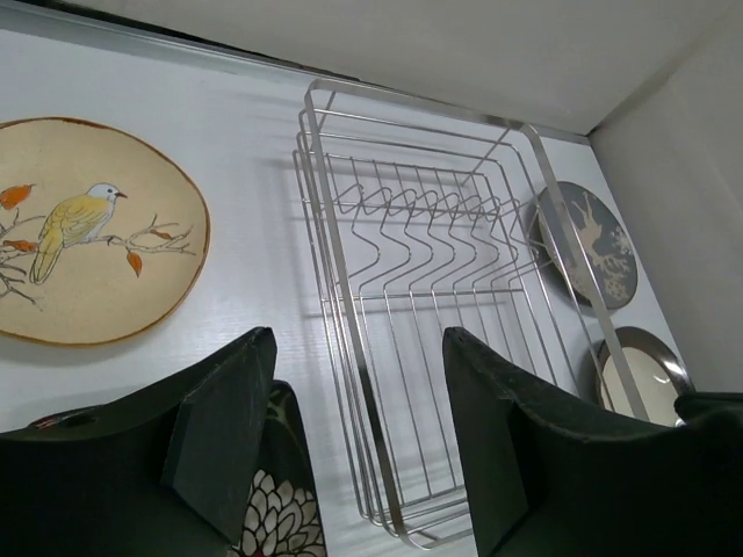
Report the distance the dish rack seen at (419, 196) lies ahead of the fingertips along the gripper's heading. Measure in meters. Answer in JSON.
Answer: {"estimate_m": 0.360}
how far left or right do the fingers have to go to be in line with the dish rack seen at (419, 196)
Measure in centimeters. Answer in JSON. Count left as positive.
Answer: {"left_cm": -6.3}
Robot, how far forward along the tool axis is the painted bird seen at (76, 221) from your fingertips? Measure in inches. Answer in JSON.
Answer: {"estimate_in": 7.6}
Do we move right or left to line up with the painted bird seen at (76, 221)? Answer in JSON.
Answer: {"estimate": "left"}
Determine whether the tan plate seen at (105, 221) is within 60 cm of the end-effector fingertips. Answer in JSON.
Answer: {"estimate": true}
